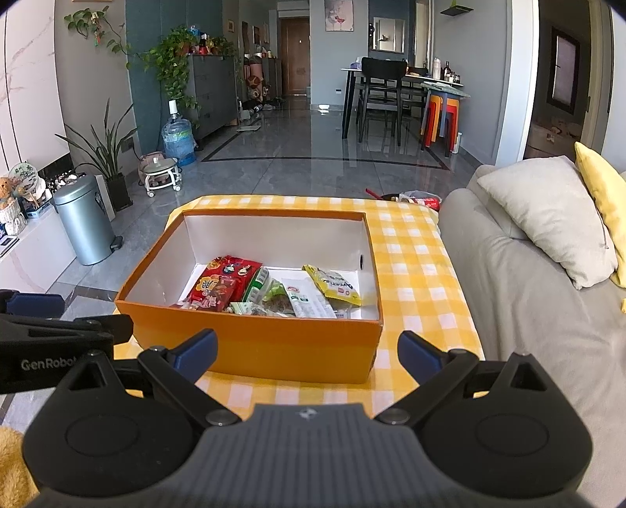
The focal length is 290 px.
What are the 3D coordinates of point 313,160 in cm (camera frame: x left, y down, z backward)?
(-3.7, -81.5, -220.9)

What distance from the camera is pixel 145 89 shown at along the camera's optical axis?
1.859m

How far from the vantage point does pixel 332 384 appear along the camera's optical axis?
332mm

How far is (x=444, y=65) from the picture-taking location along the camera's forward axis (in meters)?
2.447

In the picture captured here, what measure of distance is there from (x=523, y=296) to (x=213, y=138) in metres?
3.210

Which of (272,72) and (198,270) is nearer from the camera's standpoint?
(198,270)

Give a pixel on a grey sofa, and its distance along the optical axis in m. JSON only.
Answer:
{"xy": [527, 305], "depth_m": 0.462}

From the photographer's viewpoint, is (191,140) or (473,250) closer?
(473,250)

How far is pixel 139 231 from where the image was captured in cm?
140.4

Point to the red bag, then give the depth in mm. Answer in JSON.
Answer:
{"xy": [222, 281], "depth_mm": 413}

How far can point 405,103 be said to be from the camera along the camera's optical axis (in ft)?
9.062

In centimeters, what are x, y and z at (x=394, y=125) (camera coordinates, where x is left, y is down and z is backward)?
(-90.9, -148.5, -280.7)

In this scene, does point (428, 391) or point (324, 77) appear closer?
point (428, 391)

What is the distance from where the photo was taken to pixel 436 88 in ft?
6.759

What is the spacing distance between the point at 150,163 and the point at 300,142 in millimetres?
1443

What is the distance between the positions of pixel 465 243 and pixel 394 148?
2.133 meters

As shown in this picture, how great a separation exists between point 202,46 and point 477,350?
11.124 ft

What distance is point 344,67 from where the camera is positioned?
3.797 meters

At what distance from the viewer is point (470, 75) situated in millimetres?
2037
